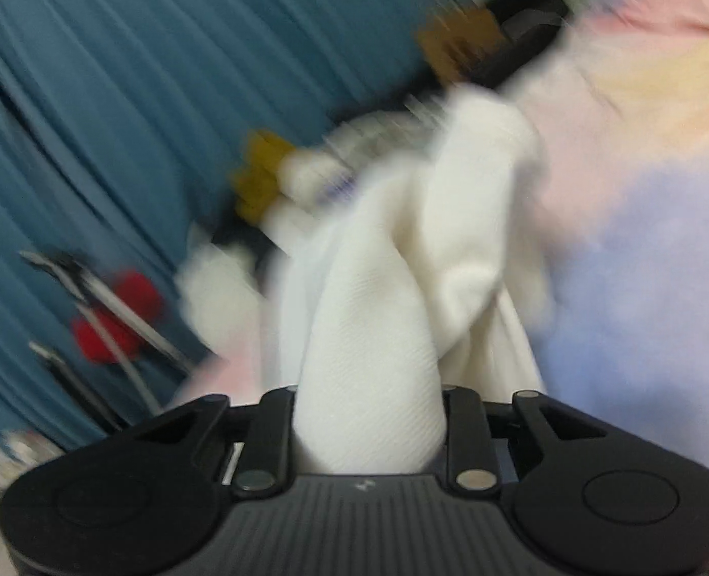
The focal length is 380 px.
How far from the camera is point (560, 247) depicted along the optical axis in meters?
0.236

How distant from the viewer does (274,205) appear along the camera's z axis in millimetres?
975

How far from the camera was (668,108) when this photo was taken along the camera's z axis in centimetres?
20.7

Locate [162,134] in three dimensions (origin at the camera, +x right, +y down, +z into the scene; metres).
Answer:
(-0.721, -0.568, 1.196)

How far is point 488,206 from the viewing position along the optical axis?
0.123 m

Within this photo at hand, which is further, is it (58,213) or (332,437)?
(58,213)

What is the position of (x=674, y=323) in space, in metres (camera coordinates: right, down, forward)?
(0.169, 0.020, 0.147)

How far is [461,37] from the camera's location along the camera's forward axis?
3.595ft

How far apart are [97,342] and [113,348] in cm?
14.7

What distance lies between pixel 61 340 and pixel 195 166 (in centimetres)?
95.2

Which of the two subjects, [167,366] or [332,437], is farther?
[167,366]

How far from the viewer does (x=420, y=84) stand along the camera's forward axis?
1.313 m

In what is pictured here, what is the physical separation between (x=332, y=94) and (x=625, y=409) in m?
1.470

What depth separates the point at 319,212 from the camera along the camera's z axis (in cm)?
91.1

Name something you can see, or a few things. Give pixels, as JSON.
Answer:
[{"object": "white garment", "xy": [371, 373]}]

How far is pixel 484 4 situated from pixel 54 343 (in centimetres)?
220.1

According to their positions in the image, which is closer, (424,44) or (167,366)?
(424,44)

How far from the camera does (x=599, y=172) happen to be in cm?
24.3
